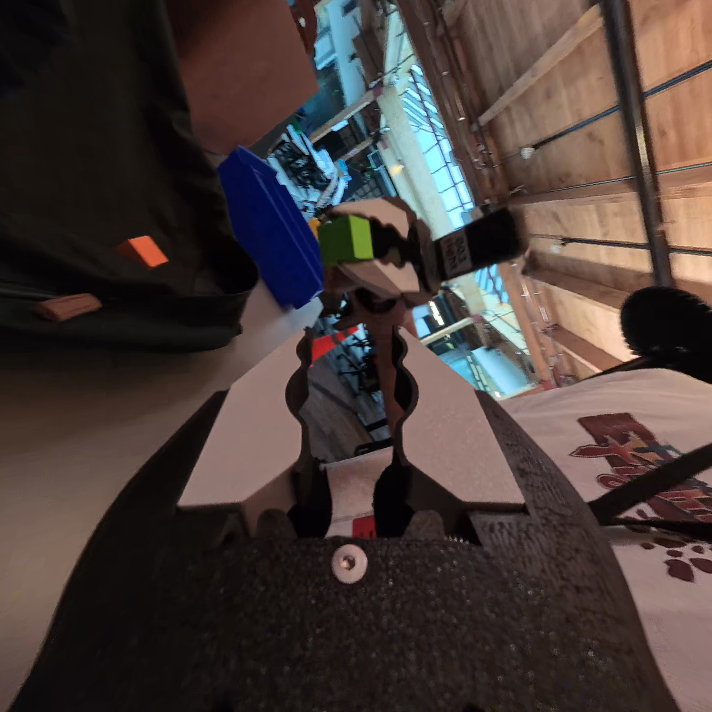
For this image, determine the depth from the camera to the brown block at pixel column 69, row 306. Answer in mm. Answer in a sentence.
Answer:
The depth of the brown block at pixel column 69, row 306 is 172 millimetres.
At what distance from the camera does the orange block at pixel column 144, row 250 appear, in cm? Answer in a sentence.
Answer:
The distance from the camera to the orange block at pixel column 144, row 250 is 26.2 centimetres.
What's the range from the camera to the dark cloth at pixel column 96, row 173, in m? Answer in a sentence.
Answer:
The dark cloth at pixel column 96, row 173 has a depth from the camera of 0.241 metres.
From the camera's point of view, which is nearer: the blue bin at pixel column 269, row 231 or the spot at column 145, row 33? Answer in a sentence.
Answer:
Weighing the blue bin at pixel column 269, row 231 against the spot at column 145, row 33 for camera distance, the nearer is the spot at column 145, row 33.
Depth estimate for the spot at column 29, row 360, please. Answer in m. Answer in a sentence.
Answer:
In this image, the depth of the spot at column 29, row 360 is roughly 0.204 metres.
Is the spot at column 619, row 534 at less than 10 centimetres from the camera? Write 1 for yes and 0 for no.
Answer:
0
